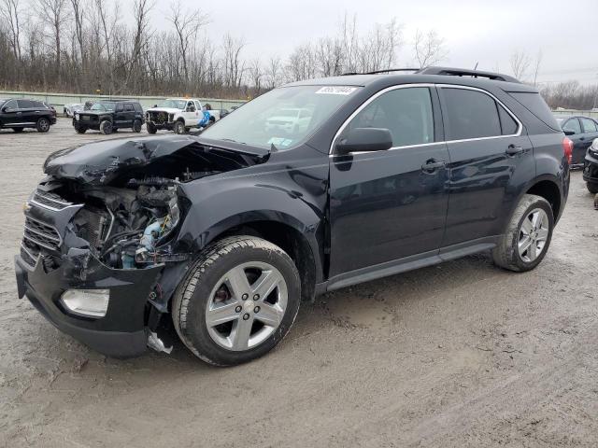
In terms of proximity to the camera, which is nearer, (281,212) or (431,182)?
(281,212)

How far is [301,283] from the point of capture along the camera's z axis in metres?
3.46

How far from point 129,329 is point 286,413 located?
1011 mm

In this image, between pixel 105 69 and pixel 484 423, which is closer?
pixel 484 423

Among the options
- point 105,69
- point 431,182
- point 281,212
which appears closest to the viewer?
point 281,212

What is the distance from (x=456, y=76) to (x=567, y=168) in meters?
1.69

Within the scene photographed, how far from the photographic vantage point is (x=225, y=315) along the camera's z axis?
117 inches

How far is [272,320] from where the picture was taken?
125 inches

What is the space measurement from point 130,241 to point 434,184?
236cm

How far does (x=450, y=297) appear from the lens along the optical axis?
431 centimetres

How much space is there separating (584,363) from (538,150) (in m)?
2.26

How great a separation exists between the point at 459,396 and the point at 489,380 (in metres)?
0.30

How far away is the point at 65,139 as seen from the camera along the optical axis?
69.4 feet

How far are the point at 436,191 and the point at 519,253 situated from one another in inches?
59.4

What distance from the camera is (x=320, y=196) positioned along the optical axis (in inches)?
130

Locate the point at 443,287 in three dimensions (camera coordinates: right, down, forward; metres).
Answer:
(1.37, 0.61, 4.53)

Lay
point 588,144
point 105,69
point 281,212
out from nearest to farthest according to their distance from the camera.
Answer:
point 281,212 < point 588,144 < point 105,69

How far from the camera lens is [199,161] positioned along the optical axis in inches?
130

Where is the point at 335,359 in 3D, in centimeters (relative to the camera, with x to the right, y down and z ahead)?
(25, 92, 323)

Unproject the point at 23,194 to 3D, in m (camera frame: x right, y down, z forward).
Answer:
(-4.83, -0.52, 8.39)

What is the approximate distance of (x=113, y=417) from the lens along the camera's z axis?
2604mm

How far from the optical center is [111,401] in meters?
2.74

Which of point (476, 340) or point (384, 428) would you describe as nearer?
point (384, 428)
